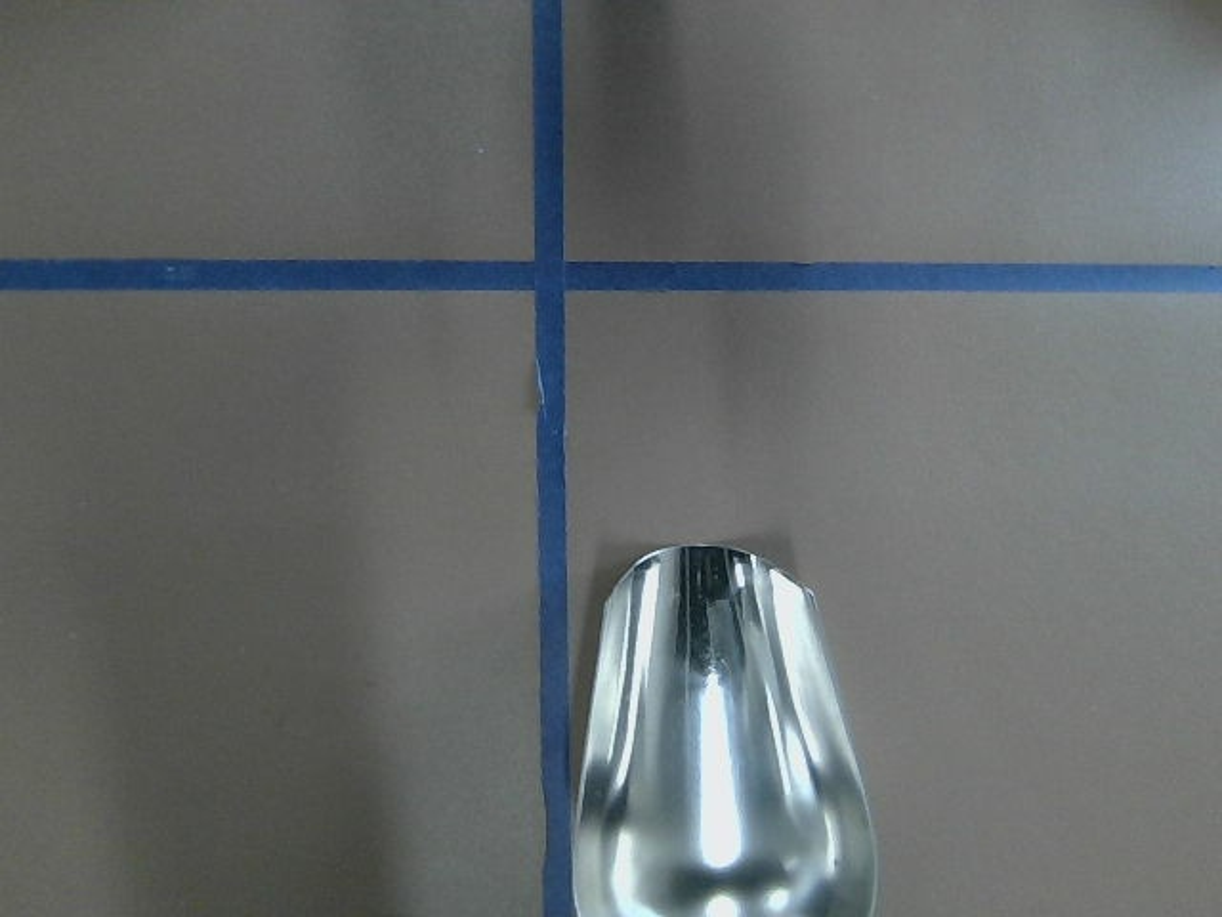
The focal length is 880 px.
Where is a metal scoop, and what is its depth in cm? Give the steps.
Location: (722, 797)
Opposite edges: (589, 731), (846, 731)
Apparent size = 846 - 589 = 257 px
Physical size: about 9.0 cm
Distance = focal length * physical size / apparent size = 880 * 9.0 / 257 = 30.8 cm
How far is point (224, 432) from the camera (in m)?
0.29
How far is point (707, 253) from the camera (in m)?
0.31
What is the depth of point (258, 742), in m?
0.30
